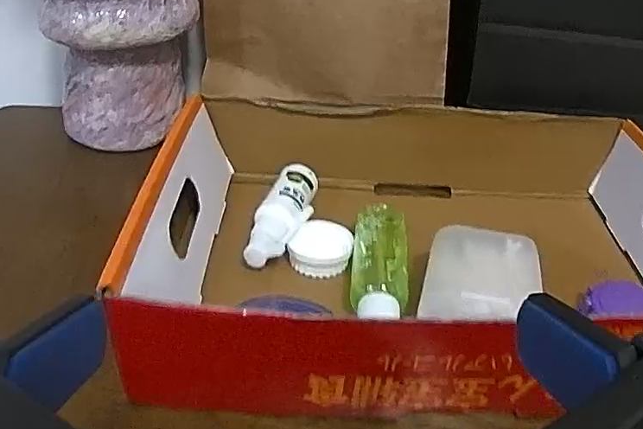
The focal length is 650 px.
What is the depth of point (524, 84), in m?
0.482
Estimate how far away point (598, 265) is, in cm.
40.4
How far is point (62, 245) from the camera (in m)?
0.400
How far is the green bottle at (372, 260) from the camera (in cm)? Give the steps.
True size ≈ 3.2 cm
Edges: (351, 259), (408, 262)
Apparent size = √((408 - 351)² + (262 - 259)²) = 57 px
Depth = focal length · true size / apparent size = 650 · 3.2 / 57 = 36.5 cm
